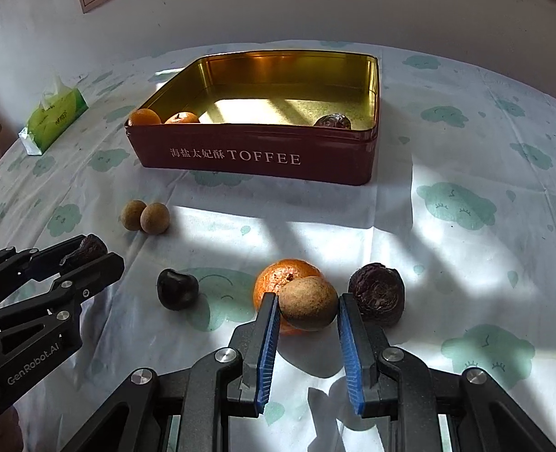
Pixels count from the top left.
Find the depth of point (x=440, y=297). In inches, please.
6.0 in.
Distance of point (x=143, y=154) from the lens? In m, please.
0.254 m.
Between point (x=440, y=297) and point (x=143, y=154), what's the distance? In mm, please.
283 mm.
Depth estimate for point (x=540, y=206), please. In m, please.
0.178 m.
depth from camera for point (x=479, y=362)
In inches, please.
4.8 in.
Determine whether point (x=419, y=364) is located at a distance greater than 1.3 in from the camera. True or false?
True.
